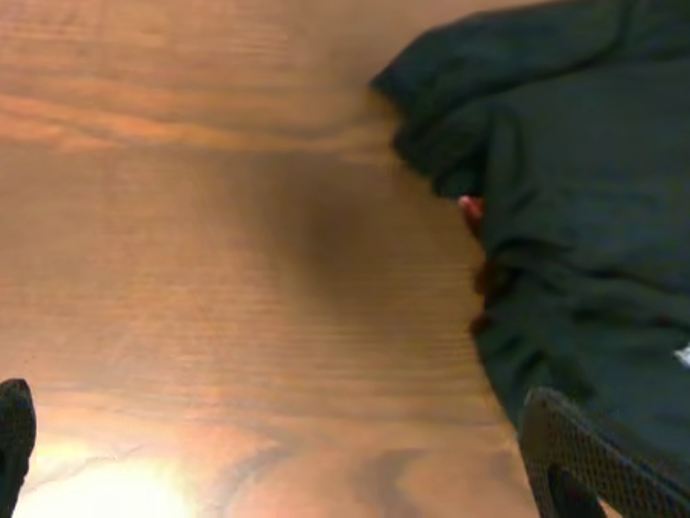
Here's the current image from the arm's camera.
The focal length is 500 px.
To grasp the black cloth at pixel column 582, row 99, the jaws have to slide right.
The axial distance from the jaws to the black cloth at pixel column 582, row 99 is 24.0 centimetres.
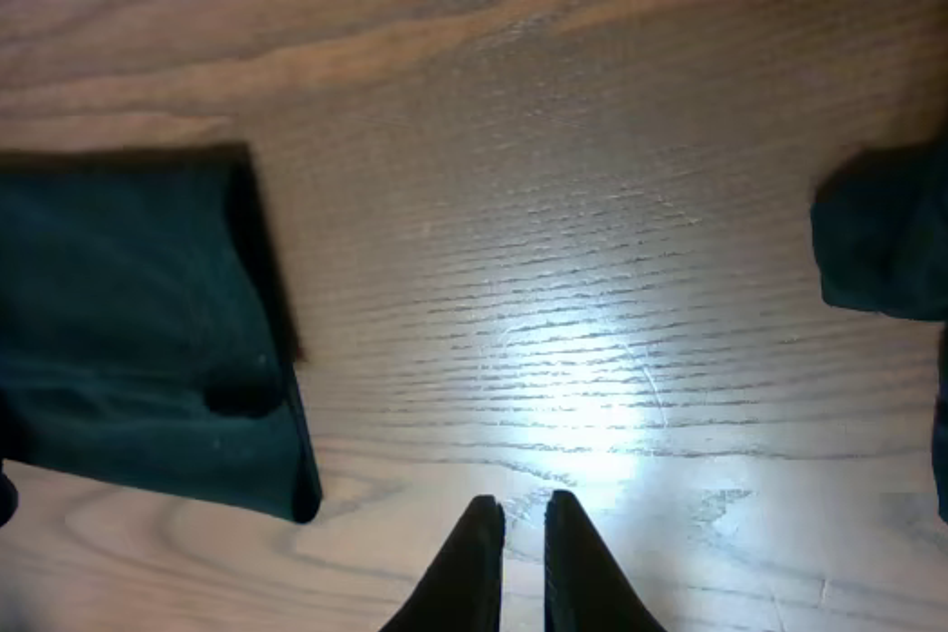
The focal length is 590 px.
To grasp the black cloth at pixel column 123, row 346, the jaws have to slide left.
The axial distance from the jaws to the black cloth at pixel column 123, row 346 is 18.7 centimetres.
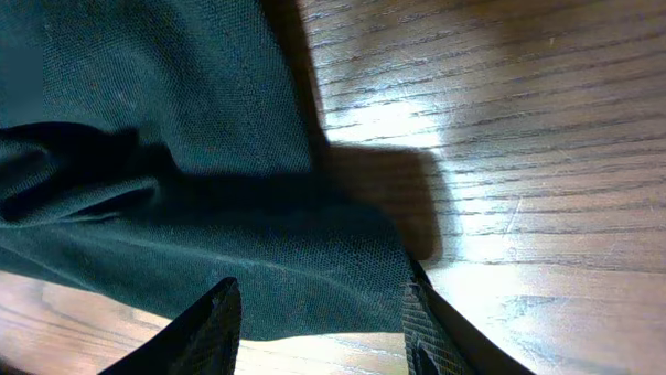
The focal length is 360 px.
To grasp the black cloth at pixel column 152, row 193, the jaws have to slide left.
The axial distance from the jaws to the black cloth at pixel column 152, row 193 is 6.1 centimetres.
